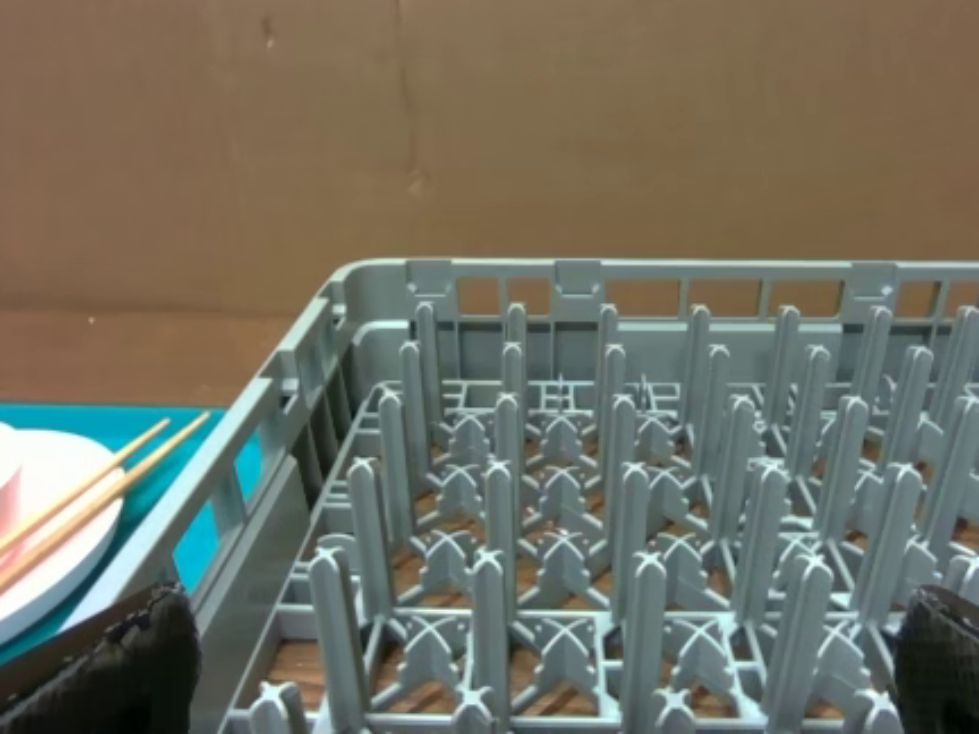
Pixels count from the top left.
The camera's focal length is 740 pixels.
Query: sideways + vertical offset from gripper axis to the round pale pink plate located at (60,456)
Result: 0.265 metres left / 0.144 metres down
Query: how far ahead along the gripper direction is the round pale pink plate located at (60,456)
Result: 0.264 metres
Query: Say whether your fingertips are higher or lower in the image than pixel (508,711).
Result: higher
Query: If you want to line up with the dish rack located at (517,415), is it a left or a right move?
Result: left
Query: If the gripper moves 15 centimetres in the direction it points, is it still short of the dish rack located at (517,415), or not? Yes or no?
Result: yes
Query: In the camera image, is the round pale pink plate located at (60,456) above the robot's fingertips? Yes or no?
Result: yes
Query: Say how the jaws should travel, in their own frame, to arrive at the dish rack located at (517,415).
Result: 0.015 metres left / 0.117 metres down / 0.264 metres forward
